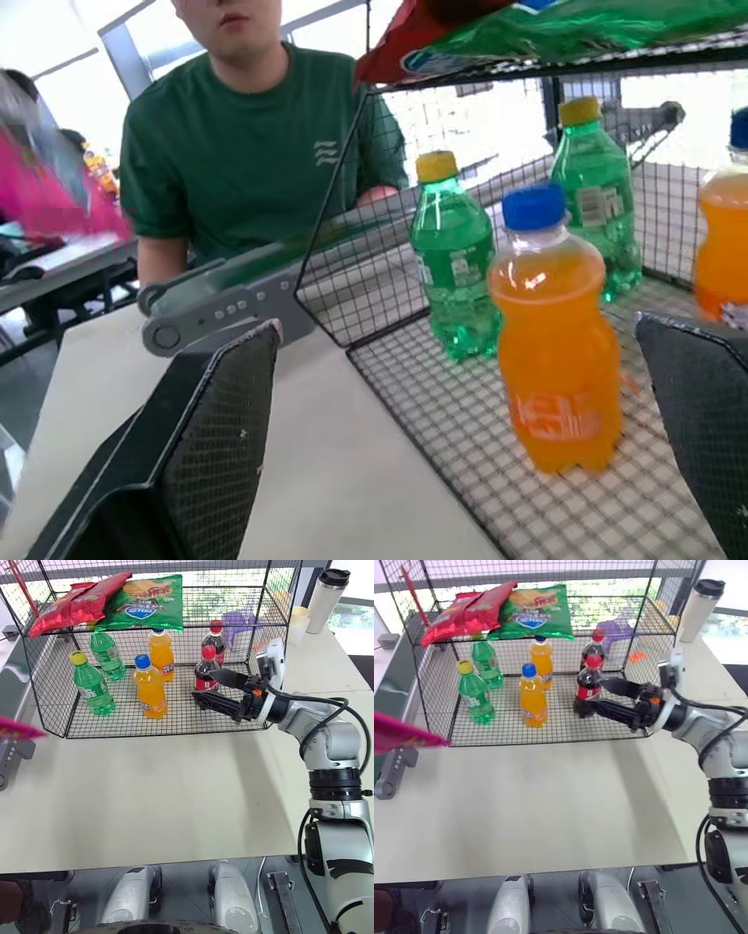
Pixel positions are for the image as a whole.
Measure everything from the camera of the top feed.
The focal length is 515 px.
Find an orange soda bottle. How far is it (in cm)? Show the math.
Position in the image: (562, 338)
Edges: (499, 335), (608, 322)
Apparent size = √((608 − 499)² + (335 − 322)²) = 110 px
Real size ≈ 5.5 cm
Depth = focal length × real size ÷ apparent size = 515 × 5.5 ÷ 110 = 25.8 cm
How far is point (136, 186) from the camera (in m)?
0.845
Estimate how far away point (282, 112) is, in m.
0.839
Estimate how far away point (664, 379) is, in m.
0.093
